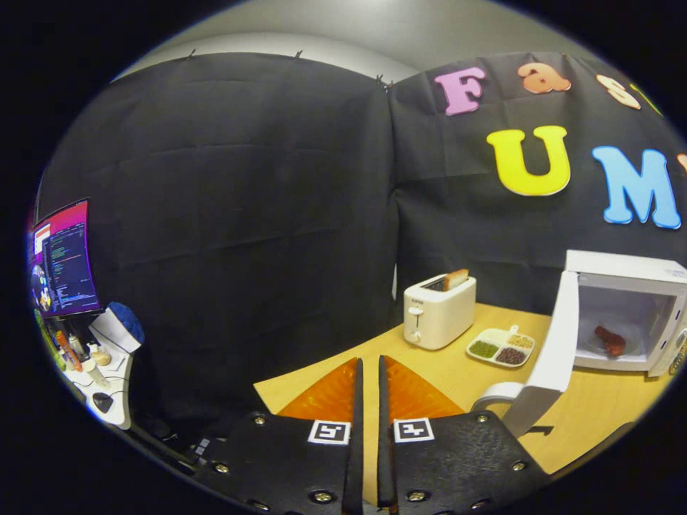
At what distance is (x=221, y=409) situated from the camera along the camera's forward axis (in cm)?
66.6

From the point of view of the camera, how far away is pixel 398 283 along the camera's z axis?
3.548 ft

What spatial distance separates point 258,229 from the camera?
2.408 feet

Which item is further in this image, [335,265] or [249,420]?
[335,265]

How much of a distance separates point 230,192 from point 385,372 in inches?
29.43

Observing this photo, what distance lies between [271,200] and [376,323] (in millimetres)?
735

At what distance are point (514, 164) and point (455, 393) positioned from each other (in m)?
0.823

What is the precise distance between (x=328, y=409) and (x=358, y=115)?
1.124 metres

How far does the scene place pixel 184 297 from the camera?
62.0 centimetres

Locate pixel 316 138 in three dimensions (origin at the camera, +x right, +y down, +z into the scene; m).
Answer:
(-0.116, -0.523, 0.789)

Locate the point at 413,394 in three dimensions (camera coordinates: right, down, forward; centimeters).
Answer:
(3.1, 7.5, 9.0)

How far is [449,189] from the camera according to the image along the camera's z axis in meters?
0.825

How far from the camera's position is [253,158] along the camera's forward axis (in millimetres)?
689

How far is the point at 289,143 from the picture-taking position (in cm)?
74.1

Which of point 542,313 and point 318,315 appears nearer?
point 542,313

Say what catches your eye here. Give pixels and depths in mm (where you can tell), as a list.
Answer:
- pale toaster (439, 310): 457 mm
- counter (343, 360)
- divided dish (502, 347): 418 mm
- cluttered white desk (110, 390)
- lit monitor (64, 262)
- black cloth wall (250, 214): 714 mm

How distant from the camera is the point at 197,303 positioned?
2.110ft

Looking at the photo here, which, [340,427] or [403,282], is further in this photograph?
[403,282]
